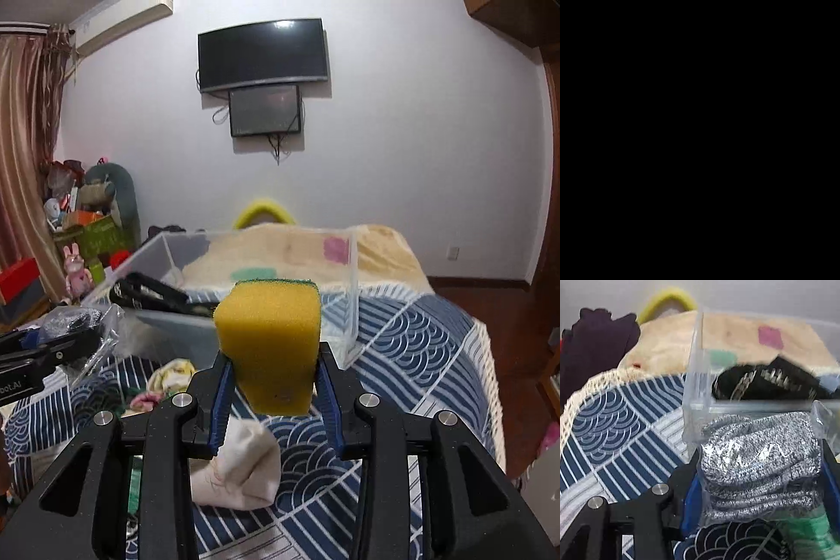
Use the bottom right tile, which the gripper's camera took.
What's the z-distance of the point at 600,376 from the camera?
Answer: 29.7 cm
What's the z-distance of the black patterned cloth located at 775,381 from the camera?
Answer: 15.1 cm
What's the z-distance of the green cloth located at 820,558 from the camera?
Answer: 11.9 cm
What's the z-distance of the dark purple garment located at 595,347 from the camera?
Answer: 62.2 cm
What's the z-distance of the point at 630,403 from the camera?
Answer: 24.9 cm
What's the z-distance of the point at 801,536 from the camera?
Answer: 13.7 cm
